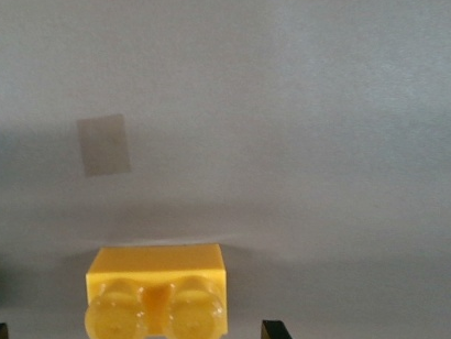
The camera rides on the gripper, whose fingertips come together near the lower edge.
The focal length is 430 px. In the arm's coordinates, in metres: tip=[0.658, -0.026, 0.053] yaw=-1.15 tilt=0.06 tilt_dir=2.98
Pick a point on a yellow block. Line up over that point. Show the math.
Yellow block: pixel (146, 291)
Spot straight below the gripper: (139, 319)
Error right in the image ≈ 0.002 m
Error up in the image ≈ 0.004 m
Image right, in the arm's axes = (cos(yaw), sin(yaw)) = (cos(-1.15), sin(-1.15)) = (0.408, -0.913)
Image up, in the arm's axes = (-sin(yaw), cos(yaw)) = (0.913, 0.408)
Move = error right × image right + error up × image up = 0.002 × (0.408, -0.913) + 0.004 × (0.913, 0.408) = (0.004, 0.000) m
Target = tip + move = (0.658, -0.026) + (0.004, 0.000) = (0.662, -0.026) m
Distance to move = √(0.004² + 0.000²) = 0.004 m
Lined up before moving (within 0.02 m)? 0.004 < 0.02, so yes
